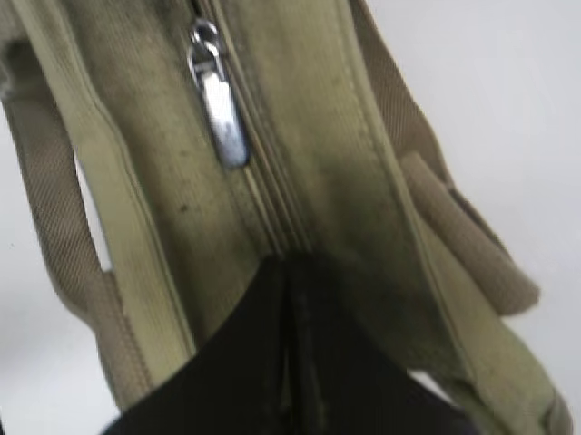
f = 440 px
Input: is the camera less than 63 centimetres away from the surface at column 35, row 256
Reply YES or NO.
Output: YES.
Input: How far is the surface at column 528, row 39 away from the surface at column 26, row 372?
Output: 40.9 centimetres.
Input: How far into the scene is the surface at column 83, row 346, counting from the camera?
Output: 27.2 centimetres.
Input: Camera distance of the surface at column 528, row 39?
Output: 33.8 centimetres.
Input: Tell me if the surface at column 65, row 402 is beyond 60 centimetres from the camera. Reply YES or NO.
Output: NO.
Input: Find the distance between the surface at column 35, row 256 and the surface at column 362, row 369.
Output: 27.3 centimetres.
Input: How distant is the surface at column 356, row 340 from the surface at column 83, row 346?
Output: 24.6 centimetres.
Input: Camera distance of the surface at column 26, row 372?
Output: 26.6 centimetres.
